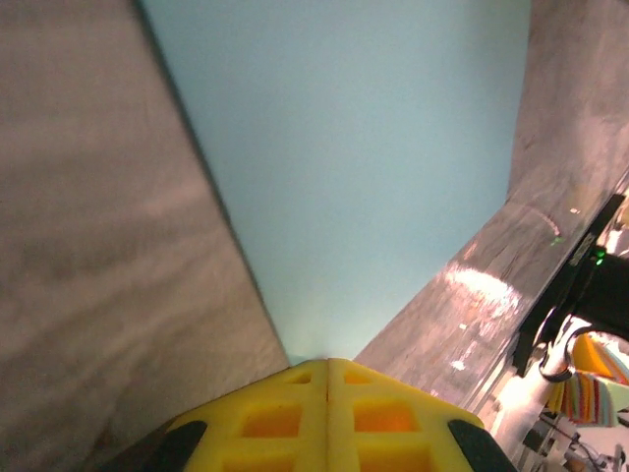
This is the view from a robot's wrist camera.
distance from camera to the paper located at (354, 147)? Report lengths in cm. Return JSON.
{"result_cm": 7.2}
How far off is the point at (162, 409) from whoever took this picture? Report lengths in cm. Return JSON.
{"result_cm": 6.2}
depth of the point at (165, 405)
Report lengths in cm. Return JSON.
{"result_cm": 6.2}
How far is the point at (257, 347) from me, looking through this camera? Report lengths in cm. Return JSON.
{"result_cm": 7.4}
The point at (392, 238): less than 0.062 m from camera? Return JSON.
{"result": false}
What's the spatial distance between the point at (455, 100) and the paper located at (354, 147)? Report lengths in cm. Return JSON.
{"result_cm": 3.6}
